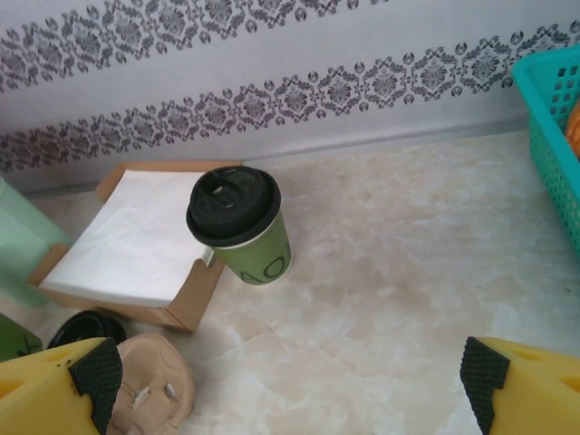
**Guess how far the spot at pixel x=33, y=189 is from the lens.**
Roughly 666 mm.

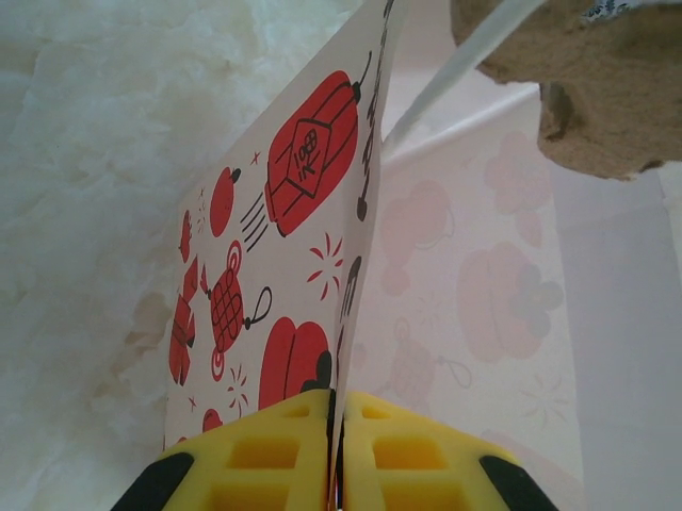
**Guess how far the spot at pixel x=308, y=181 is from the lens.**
Roughly 130 mm.

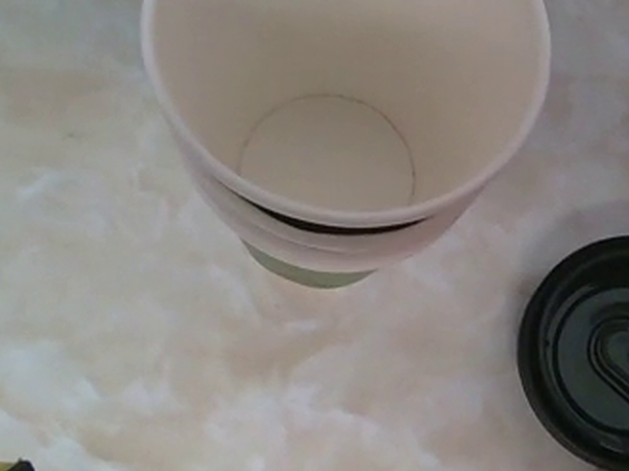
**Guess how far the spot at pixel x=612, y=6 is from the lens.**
Roughly 344 mm.

